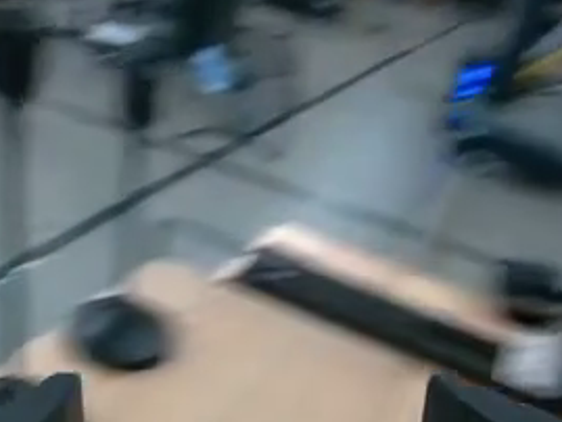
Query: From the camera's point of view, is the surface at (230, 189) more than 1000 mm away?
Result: yes
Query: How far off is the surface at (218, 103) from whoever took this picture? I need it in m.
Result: about 3.539 m
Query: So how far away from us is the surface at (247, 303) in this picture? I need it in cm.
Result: about 47.5 cm
